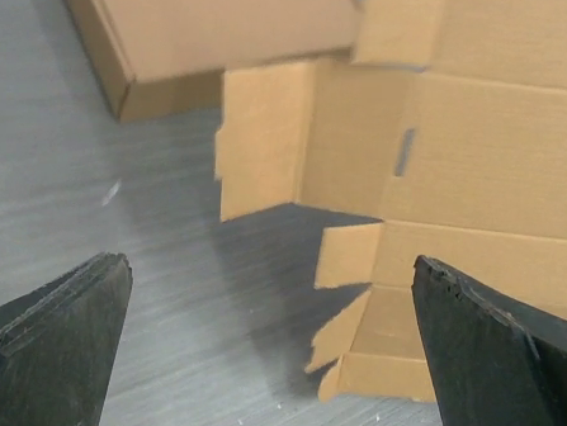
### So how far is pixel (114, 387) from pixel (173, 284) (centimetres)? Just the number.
8.5

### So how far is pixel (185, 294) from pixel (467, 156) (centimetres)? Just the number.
23.7

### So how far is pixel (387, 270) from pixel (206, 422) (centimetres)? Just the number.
18.1

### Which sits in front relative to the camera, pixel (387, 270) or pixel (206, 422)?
pixel (387, 270)

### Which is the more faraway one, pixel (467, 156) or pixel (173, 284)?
pixel (173, 284)

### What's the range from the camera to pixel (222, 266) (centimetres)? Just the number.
41.3

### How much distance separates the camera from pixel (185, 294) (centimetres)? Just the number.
39.1

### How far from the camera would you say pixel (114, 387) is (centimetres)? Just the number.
34.7

